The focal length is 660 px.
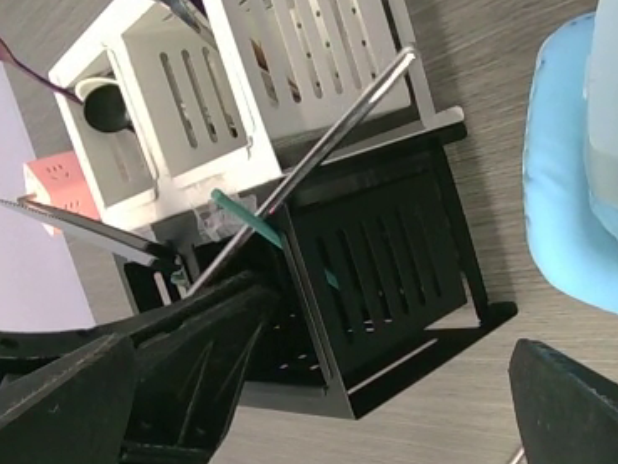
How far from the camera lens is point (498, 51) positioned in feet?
1.057

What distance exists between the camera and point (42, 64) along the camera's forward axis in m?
0.736

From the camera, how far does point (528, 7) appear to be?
304 mm

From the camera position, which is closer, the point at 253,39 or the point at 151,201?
the point at 253,39

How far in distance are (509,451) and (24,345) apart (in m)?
0.280

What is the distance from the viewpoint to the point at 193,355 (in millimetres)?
284

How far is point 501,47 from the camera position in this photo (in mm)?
320

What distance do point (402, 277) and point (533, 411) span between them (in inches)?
7.55

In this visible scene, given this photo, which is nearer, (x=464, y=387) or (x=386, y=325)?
(x=386, y=325)

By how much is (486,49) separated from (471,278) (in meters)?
0.122

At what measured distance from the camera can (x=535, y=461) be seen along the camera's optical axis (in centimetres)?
12.7

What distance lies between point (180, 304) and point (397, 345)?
10.8cm

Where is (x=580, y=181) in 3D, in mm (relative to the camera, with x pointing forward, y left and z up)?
(229, -96, 18)

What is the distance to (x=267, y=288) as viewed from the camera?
302mm

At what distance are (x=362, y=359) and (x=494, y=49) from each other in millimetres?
164

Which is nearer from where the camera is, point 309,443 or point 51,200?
point 309,443

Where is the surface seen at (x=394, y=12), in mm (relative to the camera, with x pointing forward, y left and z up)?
(349, -45, 115)

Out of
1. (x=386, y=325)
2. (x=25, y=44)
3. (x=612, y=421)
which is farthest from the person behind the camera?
(x=25, y=44)

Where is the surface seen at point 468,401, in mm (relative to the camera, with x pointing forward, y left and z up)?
(402, -99, -106)

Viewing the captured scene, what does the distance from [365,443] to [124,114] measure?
293 mm

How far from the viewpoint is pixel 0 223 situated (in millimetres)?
824

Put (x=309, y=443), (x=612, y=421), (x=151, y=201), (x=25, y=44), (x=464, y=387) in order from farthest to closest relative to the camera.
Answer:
(x=25, y=44), (x=309, y=443), (x=464, y=387), (x=151, y=201), (x=612, y=421)

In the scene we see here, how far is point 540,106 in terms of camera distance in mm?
229
